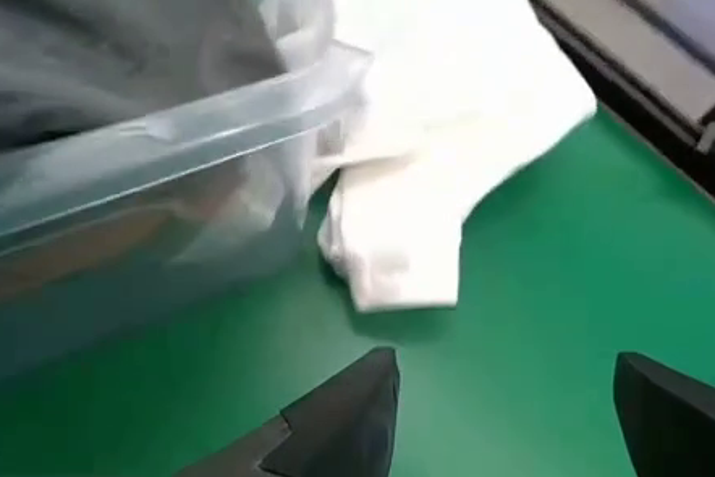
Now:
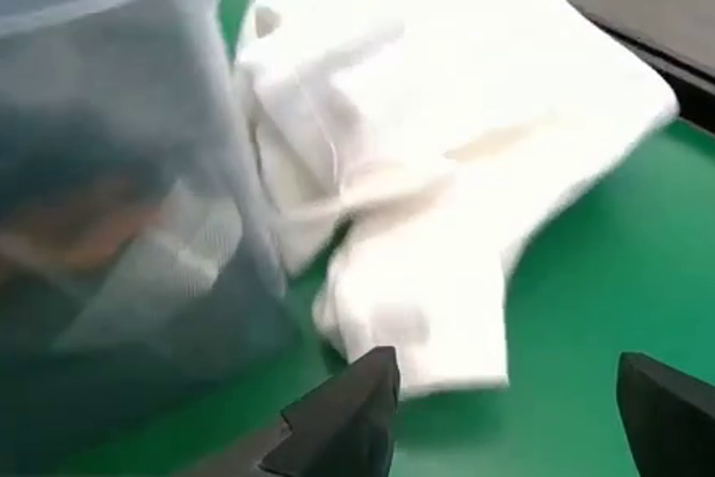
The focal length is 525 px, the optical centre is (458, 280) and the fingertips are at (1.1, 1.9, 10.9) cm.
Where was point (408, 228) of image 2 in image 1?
[387, 180]
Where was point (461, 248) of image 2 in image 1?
[434, 203]
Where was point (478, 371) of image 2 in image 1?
[437, 296]
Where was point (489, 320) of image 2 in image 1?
[449, 261]
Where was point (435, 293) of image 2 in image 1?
[413, 240]
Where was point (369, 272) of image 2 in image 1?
[363, 215]
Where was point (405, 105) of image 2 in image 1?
[398, 81]
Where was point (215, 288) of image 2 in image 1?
[271, 226]
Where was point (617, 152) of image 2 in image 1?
[550, 143]
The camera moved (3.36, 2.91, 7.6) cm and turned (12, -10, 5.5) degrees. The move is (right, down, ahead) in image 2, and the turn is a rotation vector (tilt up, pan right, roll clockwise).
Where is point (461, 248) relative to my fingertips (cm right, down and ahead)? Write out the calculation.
In image 1: (434, 203)
Lens distortion: small
Without the rotation = (434, 203) rotated by (-12, 10, -5.5) degrees = (524, 312)
Parallax in y = 312 - 248 = 64 px
Pixels from centre = 312 - 280 = 32 px
Depth = (focal length * move down - pixels from centre * move ahead) / parallax = (525 * 2.91 - 32 * 7.6) / 64 = (1527.75 - 243.2) / 64 = 1284.55 / 64 = 20.1 cm
Right of the camera = (x - centre x) * depth / focal length = (461 - 458) * 20.1 / 525 = 0.1 cm
Down from the camera = (y - centre y) * depth / focal length = (248 - 280) * 20.1 / 525 = -1.2 cm
Offset = (right, down, depth) - fingertips = (0.1, -1.2, 20.1) - (1.1, 1.9, 10.9) = (-1.0, -3.1, 9.2) cm
Between the fingers? no
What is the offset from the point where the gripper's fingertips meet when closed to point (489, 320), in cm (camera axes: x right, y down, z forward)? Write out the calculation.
In image 1: (449, 261)
Lens distortion: small
Without the rotation = (449, 261) rotated by (-12, 10, -5.5) degrees = (546, 369)
Parallax in x = 546 - 489 = 57 px
Pixels from centre = 546 - 458 = 88 px
Depth = (focal length * move right - pixels from centre * move ahead) / parallax = (525 * 3.36 - 88 * 7.6) / 57 = (1764 - 668.8) / 57 = 1095.2 / 57 = 19.2 cm
Right of the camera = (x - centre x) * depth / focal length = (489 - 458) * 19.2 / 525 = 1.1 cm
Down from the camera = (y - centre y) * depth / focal length = (320 - 280) * 19.2 / 525 = 1.5 cm
Offset = (right, down, depth) - fingertips = (1.1, 1.5, 19.2) - (1.1, 1.9, 10.9) = (0.0, -0.4, 8.3) cm
Between the fingers? no
